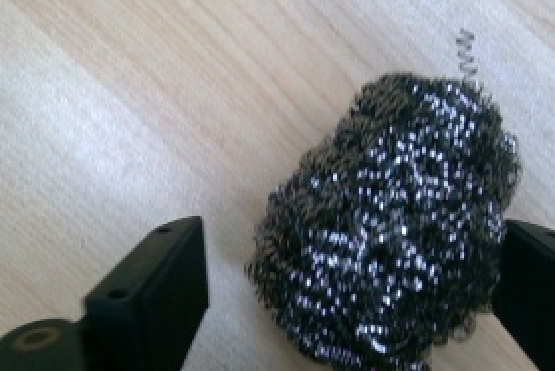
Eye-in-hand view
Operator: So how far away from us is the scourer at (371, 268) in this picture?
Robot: 8.1 centimeters.
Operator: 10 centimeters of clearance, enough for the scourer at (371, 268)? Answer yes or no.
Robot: Yes
